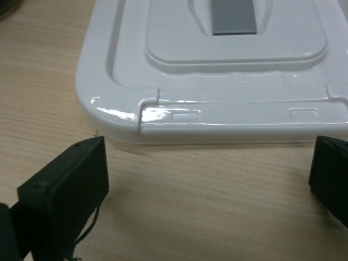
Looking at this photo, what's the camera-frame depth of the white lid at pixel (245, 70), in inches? 4.7
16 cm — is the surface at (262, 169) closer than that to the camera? yep
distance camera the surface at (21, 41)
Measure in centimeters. 16.2
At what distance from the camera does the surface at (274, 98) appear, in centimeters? 10.7
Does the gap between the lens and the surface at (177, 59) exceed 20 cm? nope
